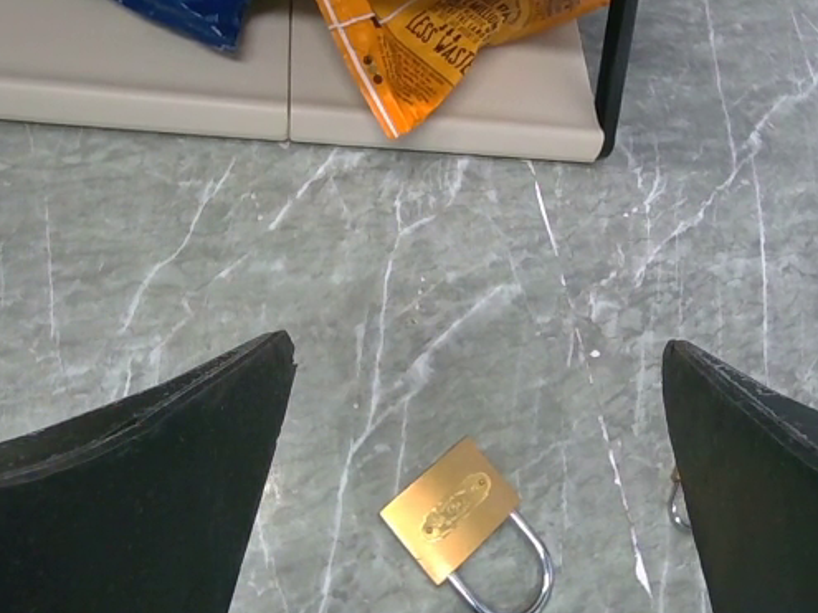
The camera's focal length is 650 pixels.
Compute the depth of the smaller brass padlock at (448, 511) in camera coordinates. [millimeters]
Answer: ~360 millimeters
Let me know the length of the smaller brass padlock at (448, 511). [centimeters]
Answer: ~10.2 centimeters
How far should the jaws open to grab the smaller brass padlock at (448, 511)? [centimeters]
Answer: ~6.1 centimeters
